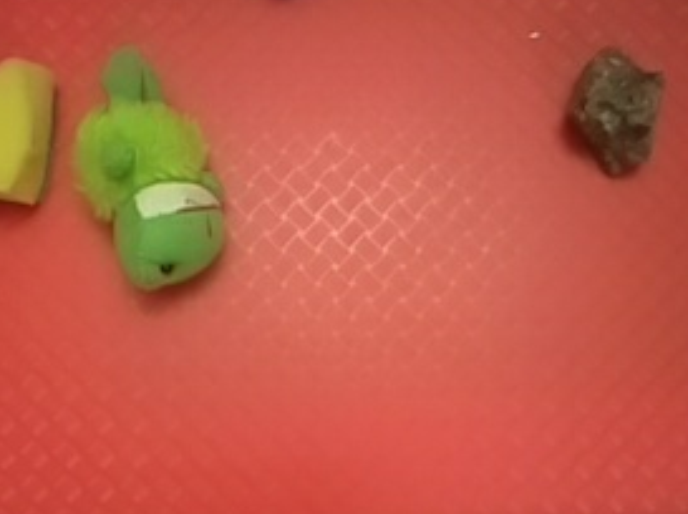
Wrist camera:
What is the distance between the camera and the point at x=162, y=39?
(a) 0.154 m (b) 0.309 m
b

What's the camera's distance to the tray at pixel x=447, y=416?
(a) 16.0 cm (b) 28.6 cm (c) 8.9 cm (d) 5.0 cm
b

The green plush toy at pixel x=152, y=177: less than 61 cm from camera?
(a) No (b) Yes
b

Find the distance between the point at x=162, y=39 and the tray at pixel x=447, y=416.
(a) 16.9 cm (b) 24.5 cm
a

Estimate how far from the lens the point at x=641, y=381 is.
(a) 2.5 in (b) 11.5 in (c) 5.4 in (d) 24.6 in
b

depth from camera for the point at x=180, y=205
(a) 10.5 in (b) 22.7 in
a

